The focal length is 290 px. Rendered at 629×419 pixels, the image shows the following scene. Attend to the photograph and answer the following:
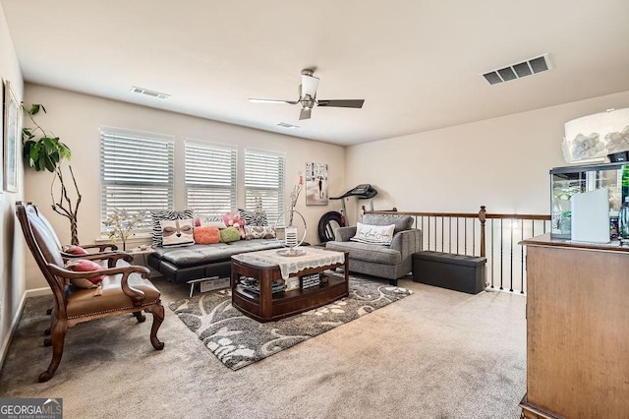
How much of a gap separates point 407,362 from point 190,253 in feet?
9.30

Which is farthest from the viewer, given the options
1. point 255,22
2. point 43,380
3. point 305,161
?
point 305,161

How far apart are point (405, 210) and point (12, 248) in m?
5.95

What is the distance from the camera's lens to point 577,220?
1.44 m

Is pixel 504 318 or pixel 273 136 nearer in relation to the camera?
pixel 504 318

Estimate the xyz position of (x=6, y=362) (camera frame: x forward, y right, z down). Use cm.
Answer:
(208, -221, 109)

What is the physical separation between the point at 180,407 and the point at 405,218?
154 inches

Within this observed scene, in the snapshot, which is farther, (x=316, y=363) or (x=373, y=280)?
(x=373, y=280)

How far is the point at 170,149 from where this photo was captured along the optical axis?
4.71 meters

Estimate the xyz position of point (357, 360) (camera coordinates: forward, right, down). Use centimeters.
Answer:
(214, 31, 111)

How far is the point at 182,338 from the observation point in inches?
97.8

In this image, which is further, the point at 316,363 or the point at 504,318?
the point at 504,318

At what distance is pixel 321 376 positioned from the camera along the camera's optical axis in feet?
6.38

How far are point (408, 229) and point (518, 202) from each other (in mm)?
1875

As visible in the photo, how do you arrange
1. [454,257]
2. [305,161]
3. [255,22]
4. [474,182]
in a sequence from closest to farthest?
1. [255,22]
2. [454,257]
3. [474,182]
4. [305,161]

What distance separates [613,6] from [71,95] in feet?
18.6

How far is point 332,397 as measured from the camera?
5.67ft

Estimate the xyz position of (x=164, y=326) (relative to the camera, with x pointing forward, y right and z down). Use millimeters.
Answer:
(2740, -1412, 1097)

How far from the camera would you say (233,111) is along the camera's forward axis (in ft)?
15.2

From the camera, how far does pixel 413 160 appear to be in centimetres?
616

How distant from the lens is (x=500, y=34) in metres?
2.49

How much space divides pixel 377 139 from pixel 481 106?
2491mm

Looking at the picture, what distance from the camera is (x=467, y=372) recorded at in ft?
6.57
